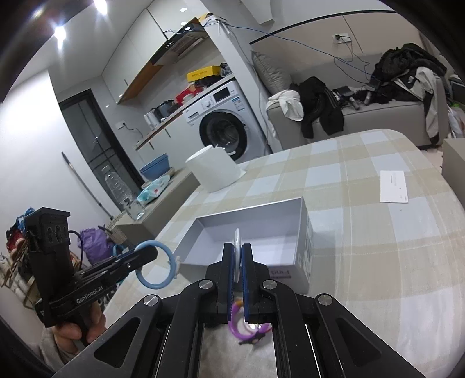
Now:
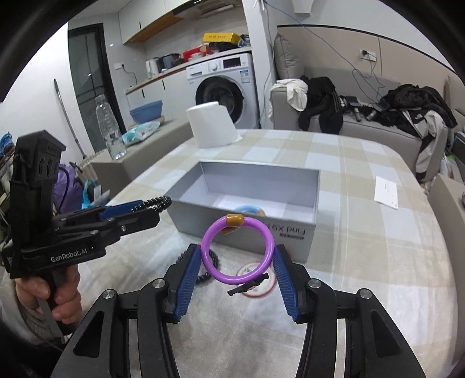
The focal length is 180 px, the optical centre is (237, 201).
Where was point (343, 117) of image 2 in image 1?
[342, 112]
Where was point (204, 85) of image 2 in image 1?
[204, 123]
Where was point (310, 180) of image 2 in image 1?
[299, 209]
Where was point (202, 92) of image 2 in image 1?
[205, 131]
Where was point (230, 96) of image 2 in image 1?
[232, 126]
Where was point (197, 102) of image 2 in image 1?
[202, 143]
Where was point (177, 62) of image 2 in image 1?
[173, 108]
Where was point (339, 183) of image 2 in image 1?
[341, 194]
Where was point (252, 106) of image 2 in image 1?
[256, 130]
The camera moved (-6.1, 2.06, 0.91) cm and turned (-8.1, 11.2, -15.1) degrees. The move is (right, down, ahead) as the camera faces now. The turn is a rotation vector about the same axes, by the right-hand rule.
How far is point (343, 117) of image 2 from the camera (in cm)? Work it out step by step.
In image 1: (342, 112)
Lens distortion: too large to triangulate
Depth ≈ 90.6 cm
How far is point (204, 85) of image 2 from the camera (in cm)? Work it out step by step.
In image 1: (204, 123)
Lens distortion: too large to triangulate
Depth ≈ 125.2 cm
